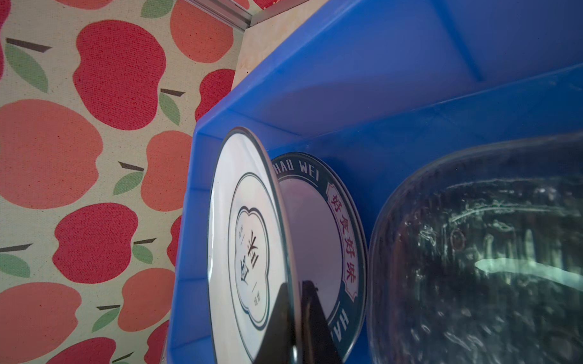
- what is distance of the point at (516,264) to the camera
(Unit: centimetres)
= 9.2
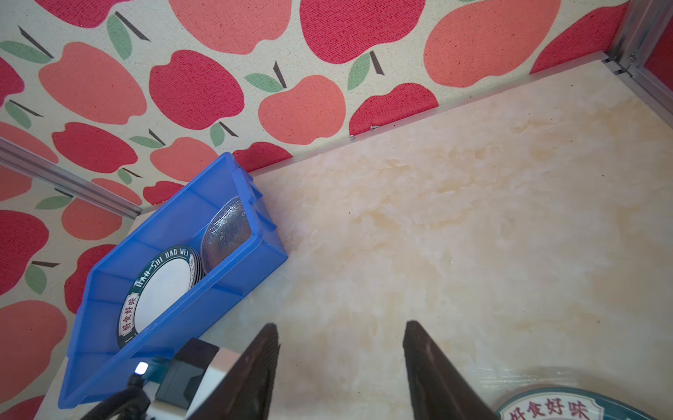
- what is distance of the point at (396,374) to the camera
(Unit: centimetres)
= 26.8
